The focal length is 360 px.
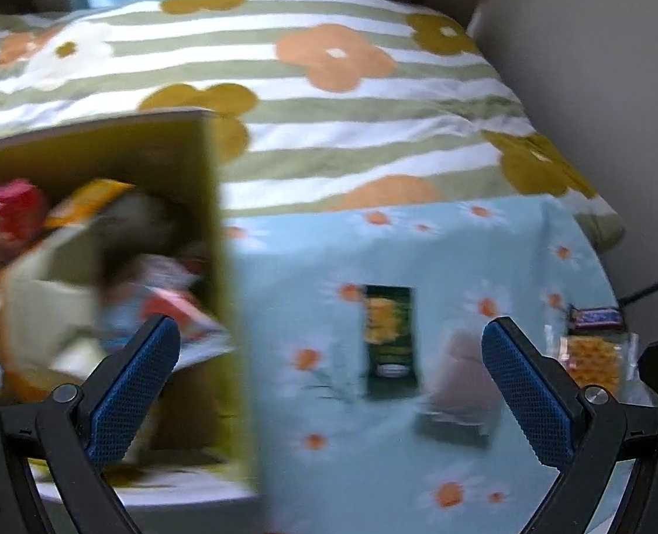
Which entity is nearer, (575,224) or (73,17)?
(575,224)

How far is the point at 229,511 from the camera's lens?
241 millimetres

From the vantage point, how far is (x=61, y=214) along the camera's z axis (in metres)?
0.208

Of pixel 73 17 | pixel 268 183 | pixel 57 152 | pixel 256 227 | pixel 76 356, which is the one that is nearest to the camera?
pixel 76 356

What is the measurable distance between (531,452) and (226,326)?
1.087 ft

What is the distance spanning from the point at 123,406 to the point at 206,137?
8.04 inches

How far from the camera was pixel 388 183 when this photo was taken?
0.627m

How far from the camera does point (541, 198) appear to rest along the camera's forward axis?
448mm

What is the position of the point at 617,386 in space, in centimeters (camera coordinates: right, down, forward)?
(30.7, 14.3, 28.0)

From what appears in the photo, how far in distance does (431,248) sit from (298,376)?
0.200 metres

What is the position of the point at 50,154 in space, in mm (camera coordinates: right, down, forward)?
(-233, -84, 222)

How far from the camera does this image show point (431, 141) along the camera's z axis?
71.3cm

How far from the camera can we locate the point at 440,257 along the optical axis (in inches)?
15.11

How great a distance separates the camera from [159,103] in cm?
64.7

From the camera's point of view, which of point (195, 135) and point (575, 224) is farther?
point (575, 224)

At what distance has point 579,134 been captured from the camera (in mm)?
770

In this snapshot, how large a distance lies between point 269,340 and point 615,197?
2.939ft

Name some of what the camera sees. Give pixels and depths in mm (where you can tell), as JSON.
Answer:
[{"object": "small chocolate bar", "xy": [596, 317], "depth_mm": 337}, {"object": "counter", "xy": [333, 501], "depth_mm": 260}, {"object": "green box", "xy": [216, 267]}]
